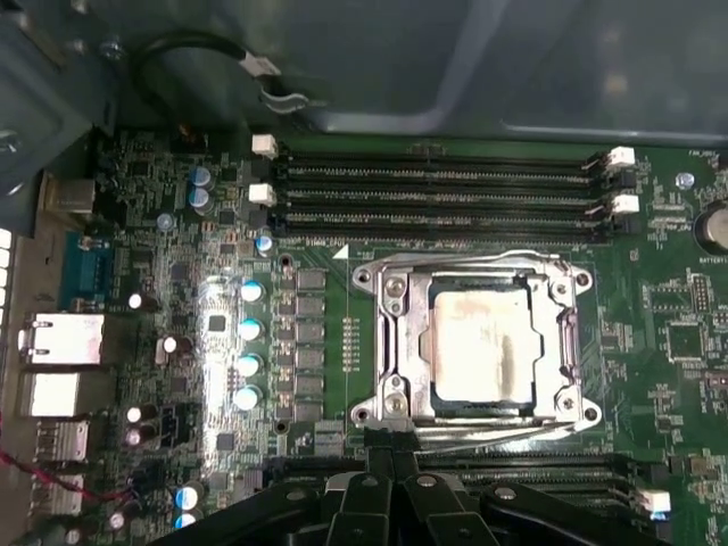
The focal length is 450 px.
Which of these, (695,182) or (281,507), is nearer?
(281,507)

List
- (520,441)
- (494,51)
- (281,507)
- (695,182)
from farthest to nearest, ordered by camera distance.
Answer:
(695,182)
(520,441)
(494,51)
(281,507)

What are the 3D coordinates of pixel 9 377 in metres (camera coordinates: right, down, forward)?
(-0.116, 0.032, 0.145)

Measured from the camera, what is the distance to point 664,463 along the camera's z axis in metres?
0.186

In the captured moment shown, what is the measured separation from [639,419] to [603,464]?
2.6cm

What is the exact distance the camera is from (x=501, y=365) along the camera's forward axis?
0.594 ft

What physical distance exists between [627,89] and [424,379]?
135 mm

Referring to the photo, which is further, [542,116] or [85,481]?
[542,116]

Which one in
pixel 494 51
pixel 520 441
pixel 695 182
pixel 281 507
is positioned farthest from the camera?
pixel 695 182

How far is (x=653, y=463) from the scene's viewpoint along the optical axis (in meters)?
0.169

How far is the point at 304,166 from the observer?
19.3 centimetres

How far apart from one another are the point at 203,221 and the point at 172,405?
0.248 ft

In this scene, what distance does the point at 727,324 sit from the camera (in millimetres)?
198

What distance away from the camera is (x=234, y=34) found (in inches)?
5.64

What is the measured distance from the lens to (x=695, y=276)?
20.0 cm

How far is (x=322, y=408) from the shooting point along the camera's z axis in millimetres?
181

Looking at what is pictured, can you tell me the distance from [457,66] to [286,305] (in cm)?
11.2

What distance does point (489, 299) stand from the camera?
0.184m

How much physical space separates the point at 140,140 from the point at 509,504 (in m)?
0.195

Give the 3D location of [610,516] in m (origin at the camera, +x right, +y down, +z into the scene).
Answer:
(0.099, 0.096, 0.178)

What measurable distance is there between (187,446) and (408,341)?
0.319ft

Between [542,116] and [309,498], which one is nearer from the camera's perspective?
[309,498]

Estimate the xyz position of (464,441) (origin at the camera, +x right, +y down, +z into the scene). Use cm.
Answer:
(4.1, 6.6, 18.2)
